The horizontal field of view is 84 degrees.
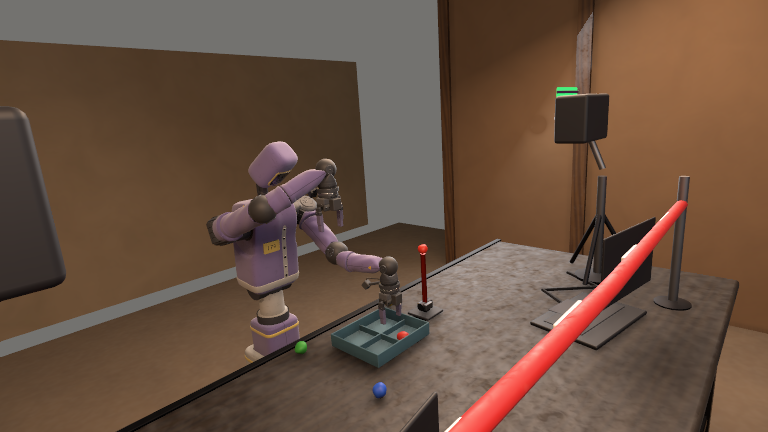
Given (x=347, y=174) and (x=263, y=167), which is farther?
(x=347, y=174)

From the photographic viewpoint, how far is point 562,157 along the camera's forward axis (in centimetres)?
333.6

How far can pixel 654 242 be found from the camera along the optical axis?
1.094m

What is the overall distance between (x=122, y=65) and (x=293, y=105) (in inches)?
69.56

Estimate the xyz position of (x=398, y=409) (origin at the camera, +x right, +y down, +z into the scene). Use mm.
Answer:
(38, 508, 1125)

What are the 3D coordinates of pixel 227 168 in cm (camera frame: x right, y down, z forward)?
(-163.3, -49.6, 446.7)

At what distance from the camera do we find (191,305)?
3711mm

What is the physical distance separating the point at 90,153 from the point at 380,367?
3461 millimetres

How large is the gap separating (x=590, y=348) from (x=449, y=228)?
9.356 ft

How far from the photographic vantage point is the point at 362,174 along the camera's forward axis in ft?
19.422

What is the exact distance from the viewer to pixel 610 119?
3.053 metres

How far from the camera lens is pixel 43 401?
2.495m

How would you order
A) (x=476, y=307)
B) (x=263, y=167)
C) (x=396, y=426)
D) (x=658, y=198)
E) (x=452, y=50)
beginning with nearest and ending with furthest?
(x=396, y=426)
(x=263, y=167)
(x=476, y=307)
(x=658, y=198)
(x=452, y=50)

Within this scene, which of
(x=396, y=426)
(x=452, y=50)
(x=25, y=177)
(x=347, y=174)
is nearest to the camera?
(x=25, y=177)

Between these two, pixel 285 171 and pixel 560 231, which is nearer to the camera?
pixel 285 171

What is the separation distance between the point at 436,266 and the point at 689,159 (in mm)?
2256

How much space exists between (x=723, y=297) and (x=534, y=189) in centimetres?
199.1

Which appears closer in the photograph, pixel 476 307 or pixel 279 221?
pixel 279 221

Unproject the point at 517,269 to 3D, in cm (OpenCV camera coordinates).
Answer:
(63.6, 25.5, 204.0)

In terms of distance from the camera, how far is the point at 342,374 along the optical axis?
50.97 inches

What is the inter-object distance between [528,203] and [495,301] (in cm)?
208.9

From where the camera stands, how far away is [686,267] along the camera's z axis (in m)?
2.928

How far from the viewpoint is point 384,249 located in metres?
4.915
